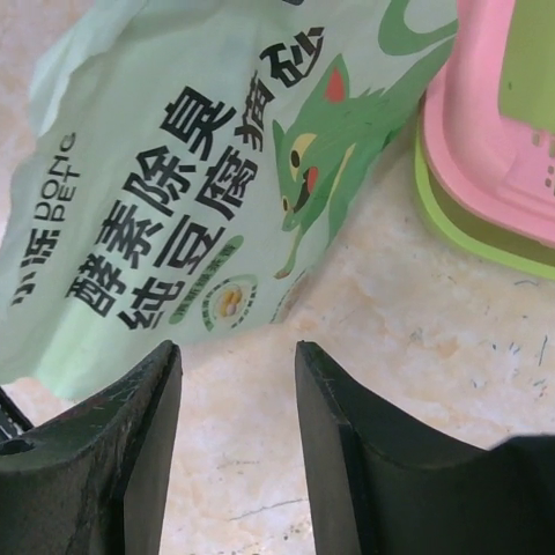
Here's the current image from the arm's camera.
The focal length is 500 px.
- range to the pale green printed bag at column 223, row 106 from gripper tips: 90 mm
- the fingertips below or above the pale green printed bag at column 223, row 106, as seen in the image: below
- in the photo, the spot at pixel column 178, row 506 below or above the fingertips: below
